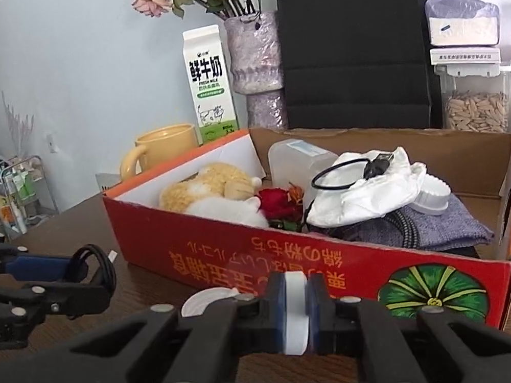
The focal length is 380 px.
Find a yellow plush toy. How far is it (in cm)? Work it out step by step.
Position in the image: (216, 179)
Opposite edges: (160, 195), (250, 176)
Size in the image = √((250 - 160)² + (195 - 176)²) = 92 px
Physical size ≈ 9.1 cm
Distance = focal length · physical size / size in the image = 380 · 9.1 / 92 = 37.6 cm
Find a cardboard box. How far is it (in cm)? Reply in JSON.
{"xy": [199, 253], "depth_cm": 25.9}
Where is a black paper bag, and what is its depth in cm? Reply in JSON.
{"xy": [352, 27], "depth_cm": 55.0}
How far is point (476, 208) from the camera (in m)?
0.339
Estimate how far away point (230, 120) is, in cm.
69.3
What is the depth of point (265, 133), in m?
0.473
